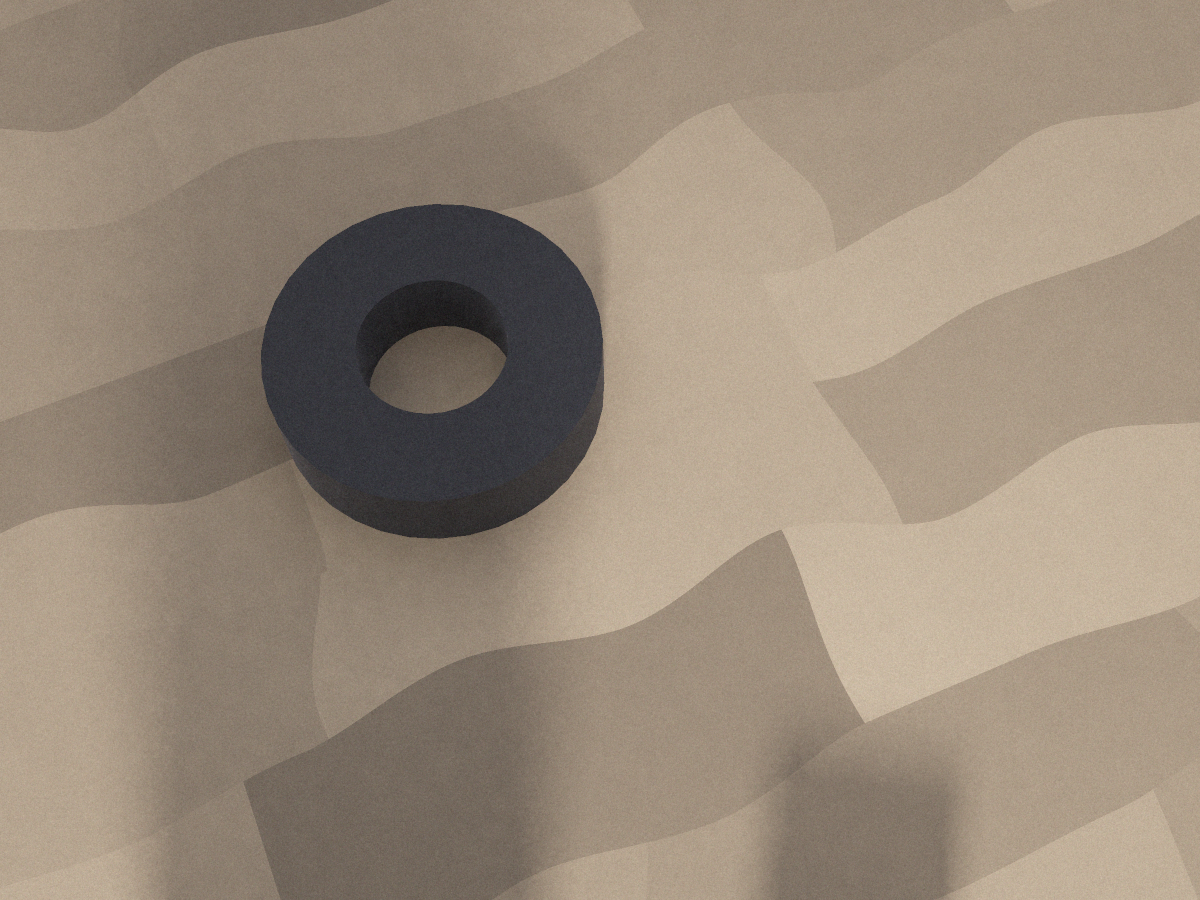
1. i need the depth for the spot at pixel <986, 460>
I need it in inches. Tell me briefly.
Its depth is about 12.8 in.
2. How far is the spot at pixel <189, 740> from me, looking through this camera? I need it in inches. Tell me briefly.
About 11.9 in from the camera.
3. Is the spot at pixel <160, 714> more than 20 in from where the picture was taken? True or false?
false
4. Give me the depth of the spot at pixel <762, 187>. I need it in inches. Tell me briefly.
About 14.1 in.
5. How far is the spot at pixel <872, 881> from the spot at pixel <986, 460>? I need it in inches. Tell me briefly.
They're about 3.7 in apart.
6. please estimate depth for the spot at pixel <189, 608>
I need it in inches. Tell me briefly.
Depth: 12.4 in.
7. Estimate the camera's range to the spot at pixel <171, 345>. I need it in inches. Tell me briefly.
That's 13.4 in.
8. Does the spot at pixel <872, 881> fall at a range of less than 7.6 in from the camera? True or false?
false
